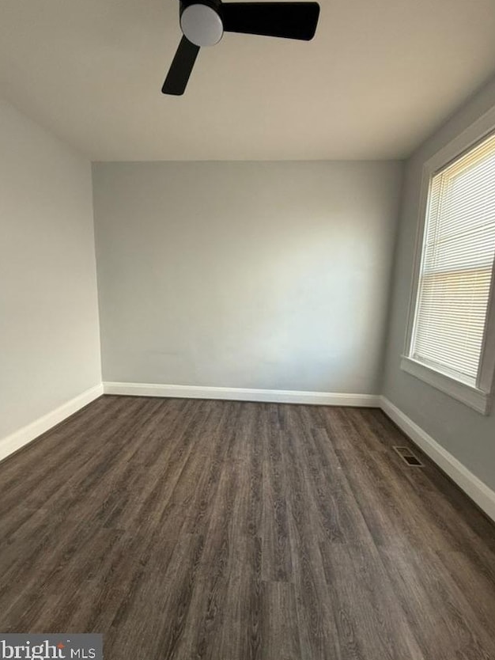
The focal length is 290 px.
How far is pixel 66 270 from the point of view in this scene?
9.25ft

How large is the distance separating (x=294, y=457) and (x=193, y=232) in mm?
2497

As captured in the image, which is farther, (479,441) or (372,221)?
(372,221)

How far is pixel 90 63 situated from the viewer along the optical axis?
1729 mm

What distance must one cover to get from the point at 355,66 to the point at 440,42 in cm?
42

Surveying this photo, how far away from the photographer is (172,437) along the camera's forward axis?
2.54 metres

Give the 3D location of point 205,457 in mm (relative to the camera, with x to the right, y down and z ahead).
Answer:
(-332, 1001, 2236)

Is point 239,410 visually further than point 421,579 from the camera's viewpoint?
Yes

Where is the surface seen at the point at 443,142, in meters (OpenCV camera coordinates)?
(1.58, -1.50, 2.34)

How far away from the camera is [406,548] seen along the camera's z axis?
4.85 ft

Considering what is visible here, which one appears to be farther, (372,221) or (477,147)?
(372,221)

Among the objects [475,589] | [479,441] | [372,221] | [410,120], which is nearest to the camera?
[475,589]

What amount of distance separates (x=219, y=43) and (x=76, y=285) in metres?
2.40

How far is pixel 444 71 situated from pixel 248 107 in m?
1.24

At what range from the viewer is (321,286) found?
3.19 metres

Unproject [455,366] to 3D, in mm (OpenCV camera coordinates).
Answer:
(1535, 267, 2124)

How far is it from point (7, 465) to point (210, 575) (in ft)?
5.81

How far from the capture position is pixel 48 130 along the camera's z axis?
252cm

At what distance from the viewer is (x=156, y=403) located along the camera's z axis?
10.8 ft

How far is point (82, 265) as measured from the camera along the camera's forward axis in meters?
3.07

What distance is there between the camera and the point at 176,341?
11.1 feet

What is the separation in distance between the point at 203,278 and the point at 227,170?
1180mm

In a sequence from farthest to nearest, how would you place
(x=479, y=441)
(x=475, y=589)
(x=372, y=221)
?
(x=372, y=221)
(x=479, y=441)
(x=475, y=589)
